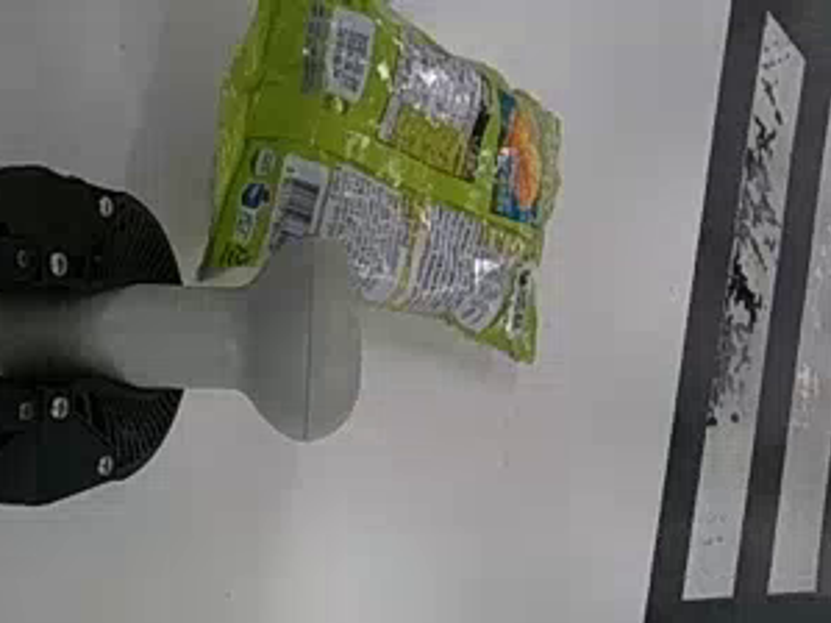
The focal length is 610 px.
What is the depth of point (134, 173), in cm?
27.0
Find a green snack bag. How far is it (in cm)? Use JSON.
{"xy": [390, 154], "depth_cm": 28.6}
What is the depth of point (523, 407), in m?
0.427
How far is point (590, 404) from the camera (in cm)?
47.2
